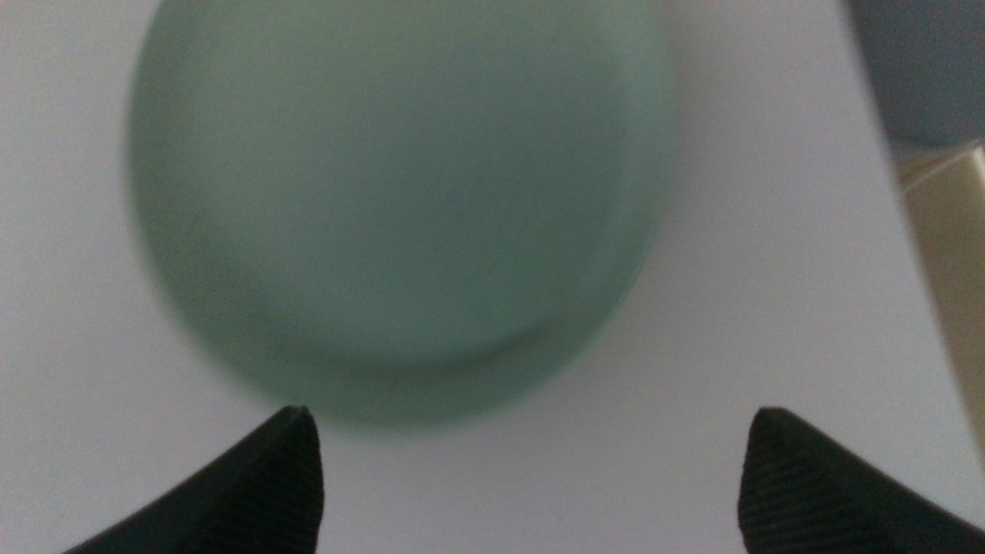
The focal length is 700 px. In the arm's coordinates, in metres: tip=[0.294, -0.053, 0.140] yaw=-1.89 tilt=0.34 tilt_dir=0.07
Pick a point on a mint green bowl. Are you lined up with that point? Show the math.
Mint green bowl: pixel (402, 153)
Spot straight below the gripper: (559, 347)
Offset right in the image ≈ -0.059 m
Offset up in the image ≈ 0.070 m
Image right, in the arm's axes = (cos(yaw), sin(yaw)) = (cos(-1.89), sin(-1.89)) = (-0.314, -0.949)
Image up, in the arm's axes = (-sin(yaw), cos(yaw)) = (0.949, -0.314)
Move = offset right * image right + offset up * image up = -0.059 * (-0.314, -0.949) + 0.070 * (0.949, -0.314) = (0.085, 0.034) m
Target = tip + move = (0.294, -0.053) + (0.085, 0.034) = (0.379, -0.019) m
Distance to move = sqrt(0.085^2 + 0.034^2) = 0.092 m
Lined up (within 0.02 m)? 0.092 >= 0.02, so no
